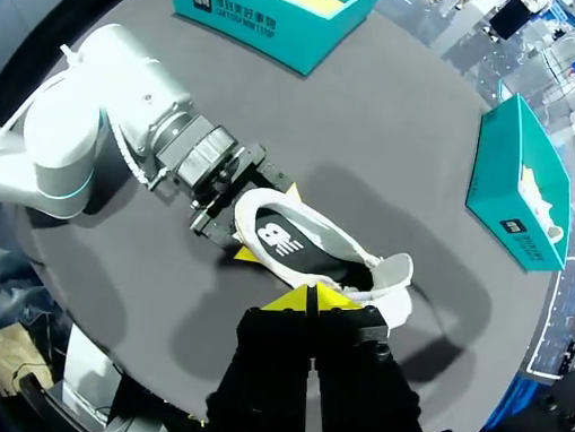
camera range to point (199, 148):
8.3in
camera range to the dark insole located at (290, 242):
12.0in
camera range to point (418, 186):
15.1in
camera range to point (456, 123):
16.5in
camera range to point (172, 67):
13.8in
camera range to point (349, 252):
11.5in
